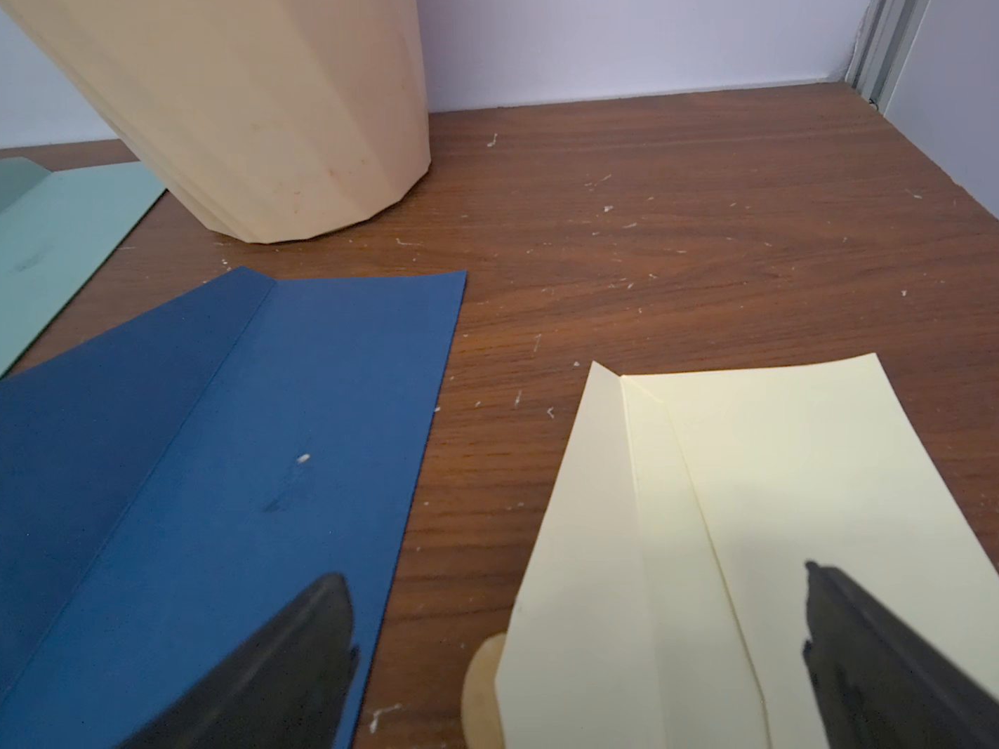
1. how far sideways is the cream envelope near [778, 476] from the tool tip
A rough figure will do.
92 millimetres right
2. How far is the cream envelope near [778, 476] from me, looking through this camera? A rough figure will do.
193 millimetres
